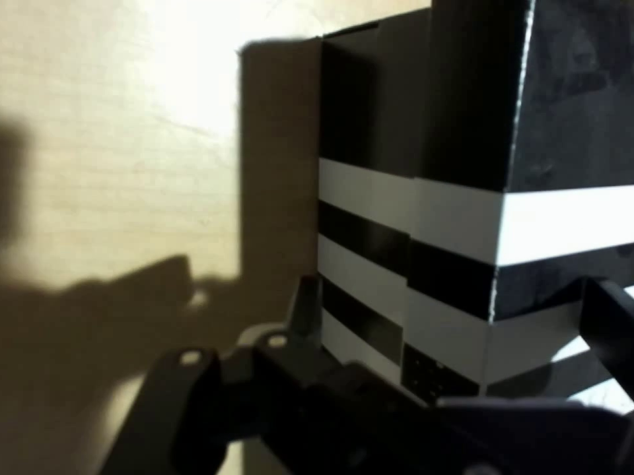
the shoe box @ (x=461, y=218) vs the spot at (x=37, y=47) nearer ... The shoe box @ (x=461, y=218).
camera depth of the spot at (x=633, y=280) ... 6 inches.
the spot at (x=538, y=173) depth estimate ... 5 inches.
the spot at (x=456, y=218) compared to the spot at (x=377, y=254), nearer ... The spot at (x=456, y=218).
the spot at (x=538, y=173) → the shoe box @ (x=461, y=218) length ... 1 inch.
the spot at (x=566, y=121) distance from lens ... 5 inches.
the spot at (x=447, y=207) camera distance ... 6 inches.
